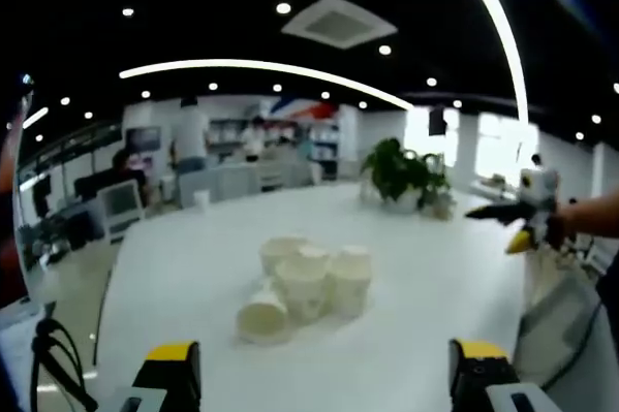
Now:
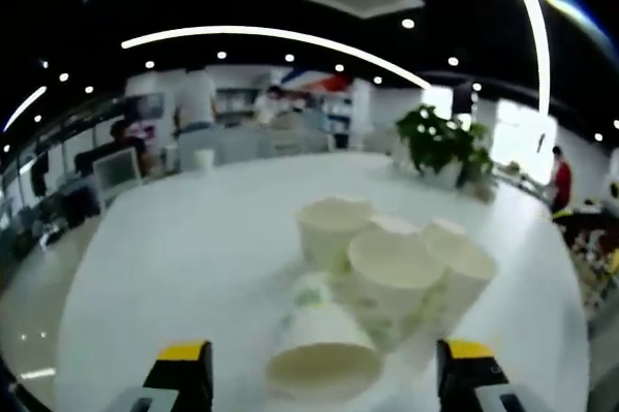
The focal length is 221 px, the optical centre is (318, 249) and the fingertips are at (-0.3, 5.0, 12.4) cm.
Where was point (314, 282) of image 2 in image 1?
[262, 283]
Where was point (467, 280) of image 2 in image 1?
[350, 280]
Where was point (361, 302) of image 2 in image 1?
[284, 290]
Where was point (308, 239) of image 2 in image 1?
[266, 262]
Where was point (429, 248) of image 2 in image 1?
[327, 263]
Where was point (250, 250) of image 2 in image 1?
[235, 271]
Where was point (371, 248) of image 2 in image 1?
[291, 265]
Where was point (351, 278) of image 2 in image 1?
[278, 279]
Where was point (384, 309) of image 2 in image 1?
[295, 294]
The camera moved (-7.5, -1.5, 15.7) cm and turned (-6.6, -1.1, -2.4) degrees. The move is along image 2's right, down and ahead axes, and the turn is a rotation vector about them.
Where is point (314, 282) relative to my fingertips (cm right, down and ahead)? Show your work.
Same point in image 1: (262, 283)
Lens distortion: too large to triangulate
Estimated depth ~ 16.7 cm
Right of the camera = (x - centre x) * depth / focal length = (314 - 318) * 16.7 / 221 = -0.3 cm
Down from the camera = (y - centre y) * depth / focal length = (282 - 249) * 16.7 / 221 = 2.5 cm
Offset = (right, down, depth) - fingertips = (-0.3, 2.5, 16.7) - (-0.3, 5.0, 12.4) = (0.0, -2.5, 4.3) cm
Between the fingers? no
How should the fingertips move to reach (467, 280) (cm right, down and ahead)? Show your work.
Same point in image 1: (350, 280)
Lens distortion: too large to triangulate
Estimated depth ~ 14.5 cm
Right of the camera ~ 11.9 cm
Down from the camera ~ 2.5 cm
Offset = (right, down, depth) - fingertips = (11.9, 2.5, 14.5) - (-0.3, 5.0, 12.4) = (12.2, -2.5, 2.1) cm
Between the fingers? no
